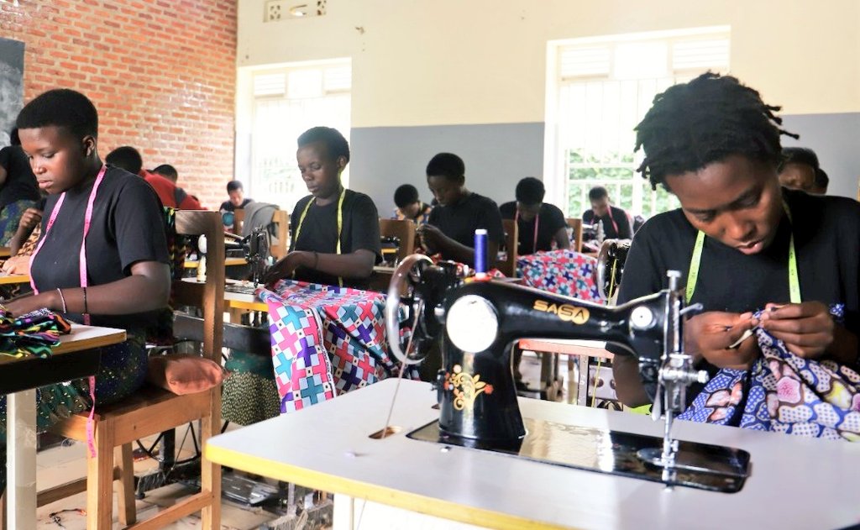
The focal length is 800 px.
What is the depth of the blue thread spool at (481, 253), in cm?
130.2
